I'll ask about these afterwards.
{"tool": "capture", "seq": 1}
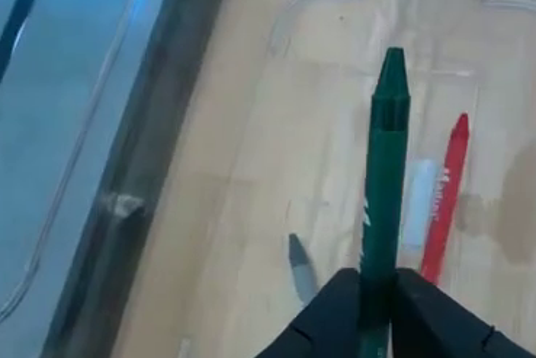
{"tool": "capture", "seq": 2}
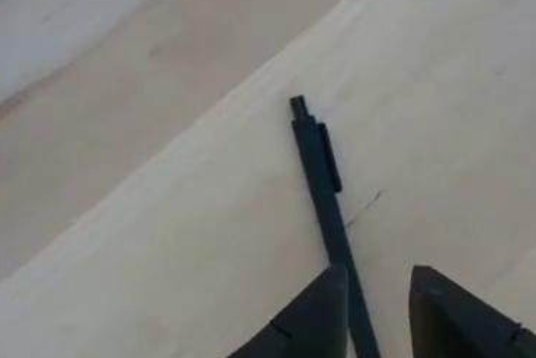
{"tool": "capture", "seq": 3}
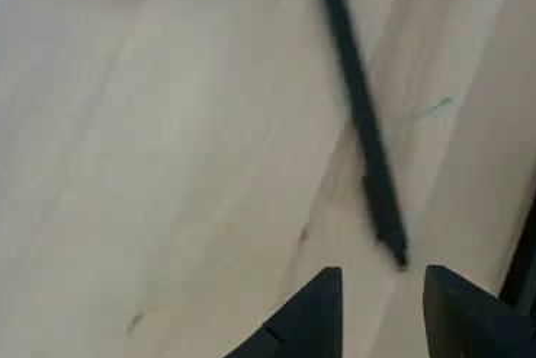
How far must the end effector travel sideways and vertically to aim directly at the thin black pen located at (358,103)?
2 millimetres left; 29 millimetres up

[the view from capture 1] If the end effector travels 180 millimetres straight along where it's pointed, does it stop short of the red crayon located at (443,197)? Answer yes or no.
No

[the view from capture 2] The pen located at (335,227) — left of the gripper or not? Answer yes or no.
Yes

